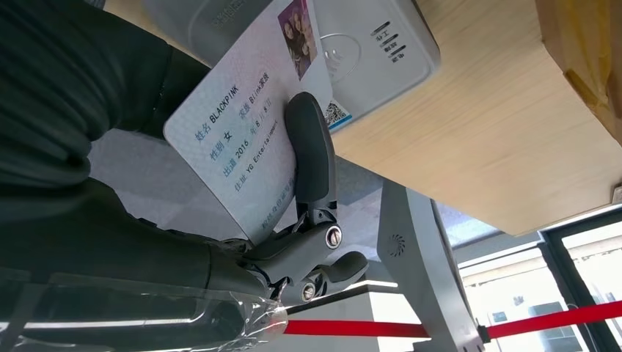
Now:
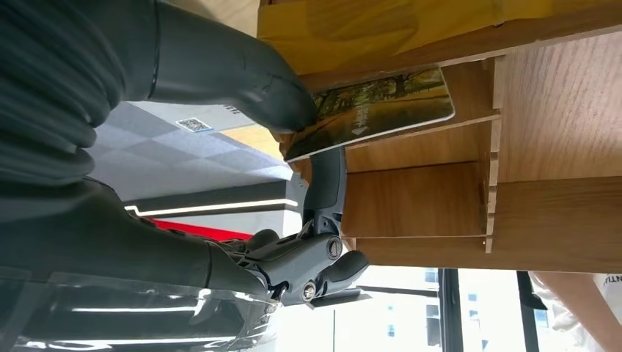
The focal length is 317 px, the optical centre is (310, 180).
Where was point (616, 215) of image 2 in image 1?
out of view
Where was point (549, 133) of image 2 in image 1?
out of view
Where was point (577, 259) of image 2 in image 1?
out of view
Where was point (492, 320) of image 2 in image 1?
out of view
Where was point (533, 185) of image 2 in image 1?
out of view
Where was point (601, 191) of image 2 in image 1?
out of view
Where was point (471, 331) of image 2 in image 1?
out of view
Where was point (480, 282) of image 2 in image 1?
out of view
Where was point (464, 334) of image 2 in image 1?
out of view
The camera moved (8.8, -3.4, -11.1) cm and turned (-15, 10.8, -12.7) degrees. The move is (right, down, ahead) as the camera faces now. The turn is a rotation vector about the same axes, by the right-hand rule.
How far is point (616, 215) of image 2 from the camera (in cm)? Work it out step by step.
Match in image 1: out of view, so can't triangulate
Depth ≈ 18.7 cm
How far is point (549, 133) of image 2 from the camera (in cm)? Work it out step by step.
Match in image 1: out of view, so can't triangulate
Depth ≈ 17.8 cm
